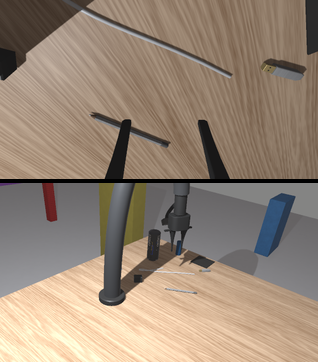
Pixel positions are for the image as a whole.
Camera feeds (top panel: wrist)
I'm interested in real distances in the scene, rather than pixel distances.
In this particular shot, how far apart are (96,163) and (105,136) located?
2.76 inches

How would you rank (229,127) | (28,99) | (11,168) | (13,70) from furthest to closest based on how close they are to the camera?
(11,168) → (229,127) → (28,99) → (13,70)

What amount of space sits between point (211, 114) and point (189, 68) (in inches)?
3.14

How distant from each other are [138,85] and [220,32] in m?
0.107

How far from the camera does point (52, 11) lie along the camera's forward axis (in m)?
0.173

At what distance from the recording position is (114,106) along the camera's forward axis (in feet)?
0.796

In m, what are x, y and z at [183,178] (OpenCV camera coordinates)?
(0.045, 0.163, 0.350)

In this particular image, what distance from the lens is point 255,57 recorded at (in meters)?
0.208

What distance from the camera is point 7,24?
179mm

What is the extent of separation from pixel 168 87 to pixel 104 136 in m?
0.123

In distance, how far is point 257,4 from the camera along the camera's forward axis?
0.577ft

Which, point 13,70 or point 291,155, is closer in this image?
point 13,70

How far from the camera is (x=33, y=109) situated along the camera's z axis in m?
0.241

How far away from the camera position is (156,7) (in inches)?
6.87

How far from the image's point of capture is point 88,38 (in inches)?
7.44

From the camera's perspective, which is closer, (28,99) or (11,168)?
(28,99)

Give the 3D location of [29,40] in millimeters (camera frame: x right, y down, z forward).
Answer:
(-129, -48, 189)

